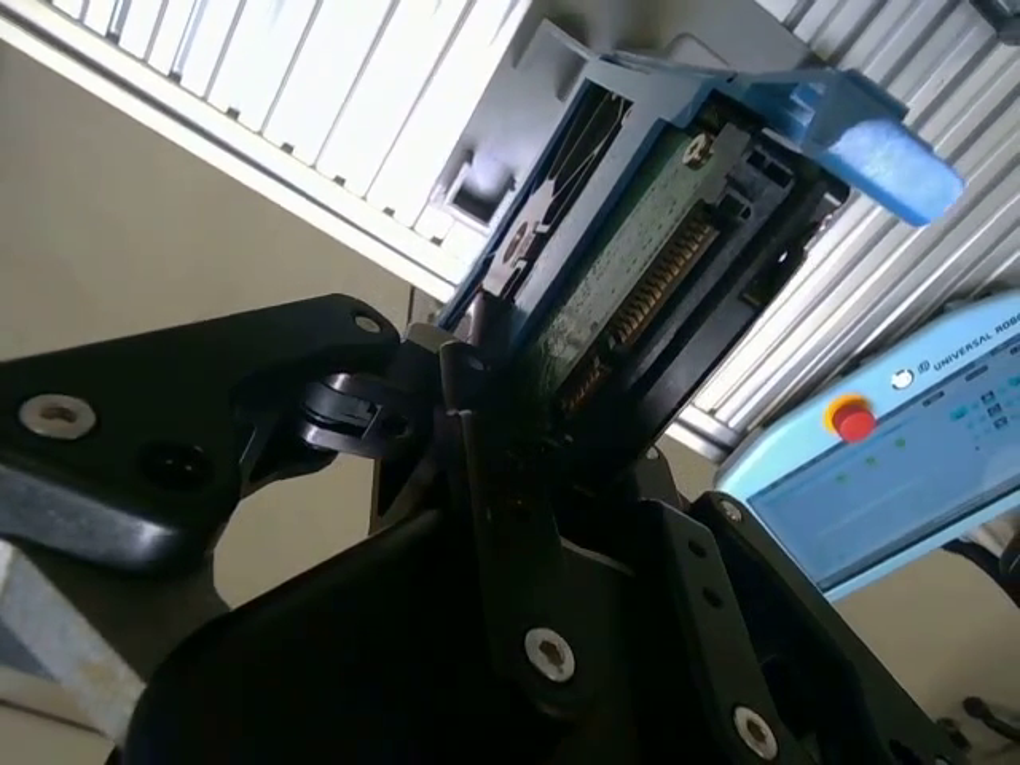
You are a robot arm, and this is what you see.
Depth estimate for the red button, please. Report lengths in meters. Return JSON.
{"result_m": 0.485}
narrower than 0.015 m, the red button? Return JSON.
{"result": false}
